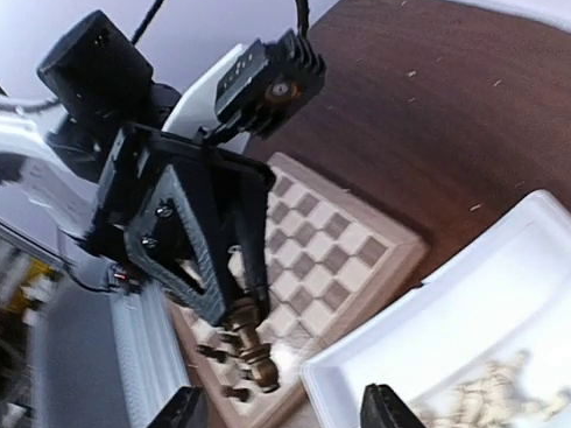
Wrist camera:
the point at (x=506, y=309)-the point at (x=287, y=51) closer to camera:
The point at (x=287, y=51).
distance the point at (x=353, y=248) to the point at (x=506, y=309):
7 inches.
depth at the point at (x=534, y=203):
12 inches.
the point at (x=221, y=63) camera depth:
7 inches.
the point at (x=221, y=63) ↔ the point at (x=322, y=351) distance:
12 inches.
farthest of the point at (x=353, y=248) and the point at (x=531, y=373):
The point at (x=353, y=248).
